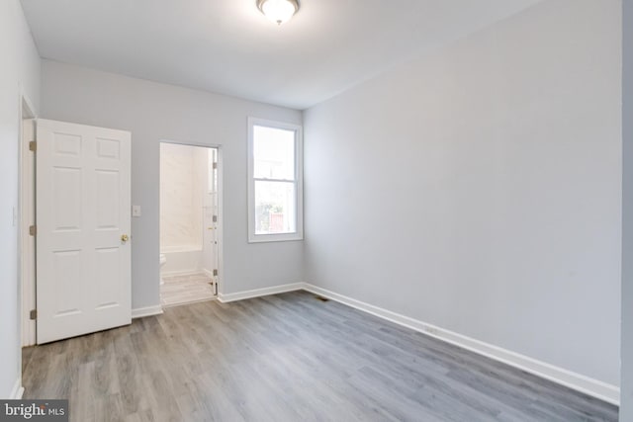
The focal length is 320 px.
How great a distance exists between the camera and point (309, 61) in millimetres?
3361

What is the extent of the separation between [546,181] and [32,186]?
4.38 m

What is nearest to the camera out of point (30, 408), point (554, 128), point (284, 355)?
point (30, 408)

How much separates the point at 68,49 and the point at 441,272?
13.6 ft

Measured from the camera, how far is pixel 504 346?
2619mm

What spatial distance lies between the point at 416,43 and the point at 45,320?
4.32 m

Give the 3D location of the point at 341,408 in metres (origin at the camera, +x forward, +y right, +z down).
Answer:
(2.02, 0.16, 1.24)

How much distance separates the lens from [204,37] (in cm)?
285

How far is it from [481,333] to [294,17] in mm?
3059

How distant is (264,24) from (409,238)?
2.42 meters

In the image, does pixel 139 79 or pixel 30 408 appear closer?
pixel 30 408

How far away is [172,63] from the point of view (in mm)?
3361

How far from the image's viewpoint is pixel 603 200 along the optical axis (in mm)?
2123

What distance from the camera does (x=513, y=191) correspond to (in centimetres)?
255

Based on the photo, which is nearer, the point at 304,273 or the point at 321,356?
the point at 321,356

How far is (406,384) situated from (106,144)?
3.58 metres

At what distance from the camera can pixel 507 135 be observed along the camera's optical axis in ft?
8.48

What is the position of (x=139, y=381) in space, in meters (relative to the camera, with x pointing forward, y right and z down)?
(2.34, -1.28, 1.24)

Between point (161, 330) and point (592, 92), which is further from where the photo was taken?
point (161, 330)

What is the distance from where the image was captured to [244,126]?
14.8ft

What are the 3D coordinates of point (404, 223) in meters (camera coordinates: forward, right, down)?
(3.43, 0.93, 0.14)

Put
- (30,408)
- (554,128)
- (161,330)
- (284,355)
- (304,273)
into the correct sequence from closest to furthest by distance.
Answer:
(30,408) → (554,128) → (284,355) → (161,330) → (304,273)

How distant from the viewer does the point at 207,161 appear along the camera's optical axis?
5.92 metres
